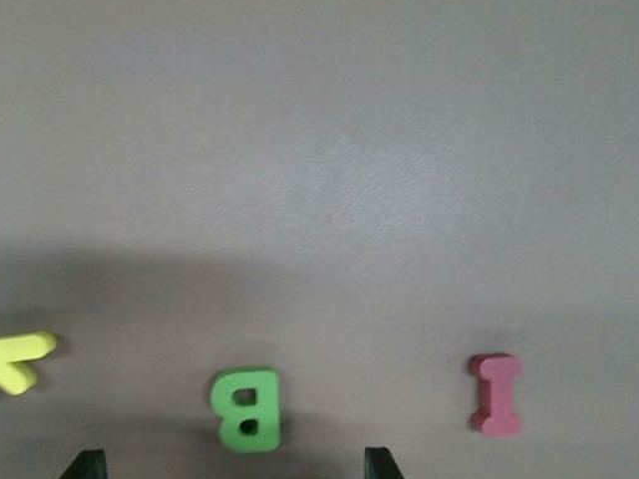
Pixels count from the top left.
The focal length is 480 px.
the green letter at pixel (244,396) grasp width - 0.023 m
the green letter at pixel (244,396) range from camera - 0.184 m
